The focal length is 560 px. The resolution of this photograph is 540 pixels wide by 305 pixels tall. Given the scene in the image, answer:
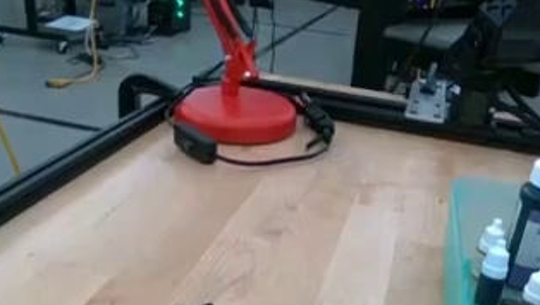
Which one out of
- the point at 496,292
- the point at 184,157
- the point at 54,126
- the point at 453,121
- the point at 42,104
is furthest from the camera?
the point at 42,104

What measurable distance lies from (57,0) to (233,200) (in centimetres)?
479.0

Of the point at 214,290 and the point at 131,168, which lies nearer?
the point at 214,290

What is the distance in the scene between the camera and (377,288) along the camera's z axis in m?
0.390

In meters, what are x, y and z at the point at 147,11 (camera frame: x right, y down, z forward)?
(-1.087, -1.240, 5.211)

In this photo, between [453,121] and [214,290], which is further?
[453,121]

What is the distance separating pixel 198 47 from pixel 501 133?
429.2 cm

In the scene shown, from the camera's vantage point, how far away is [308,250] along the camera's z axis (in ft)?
1.423

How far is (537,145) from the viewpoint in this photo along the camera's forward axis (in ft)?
2.207

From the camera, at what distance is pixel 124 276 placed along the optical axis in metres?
0.385

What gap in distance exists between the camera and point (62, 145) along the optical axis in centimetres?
274.2

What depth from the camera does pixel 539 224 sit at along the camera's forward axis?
359 mm

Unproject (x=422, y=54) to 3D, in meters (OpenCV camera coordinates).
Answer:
(0.277, -0.175, 1.021)

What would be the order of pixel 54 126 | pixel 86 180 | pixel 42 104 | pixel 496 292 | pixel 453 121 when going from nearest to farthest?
pixel 496 292, pixel 86 180, pixel 453 121, pixel 54 126, pixel 42 104

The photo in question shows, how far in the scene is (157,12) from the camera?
521.7 cm

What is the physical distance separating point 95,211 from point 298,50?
3818 mm

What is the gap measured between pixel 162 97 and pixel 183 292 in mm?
376

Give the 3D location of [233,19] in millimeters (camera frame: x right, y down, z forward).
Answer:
(-42, -154, 681)

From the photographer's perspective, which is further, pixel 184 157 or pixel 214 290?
pixel 184 157

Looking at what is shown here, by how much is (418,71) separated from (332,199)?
0.570 m

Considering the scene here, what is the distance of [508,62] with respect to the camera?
65.0 cm

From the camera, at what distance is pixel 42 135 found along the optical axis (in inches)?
111.99

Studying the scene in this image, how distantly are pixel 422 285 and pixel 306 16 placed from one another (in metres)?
4.925
